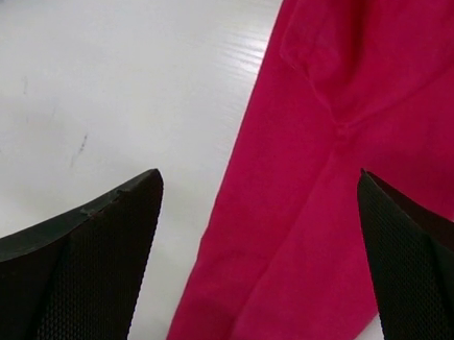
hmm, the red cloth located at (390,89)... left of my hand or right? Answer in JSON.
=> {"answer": "right"}
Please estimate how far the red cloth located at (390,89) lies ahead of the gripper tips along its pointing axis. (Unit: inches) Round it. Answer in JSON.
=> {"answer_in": 4}
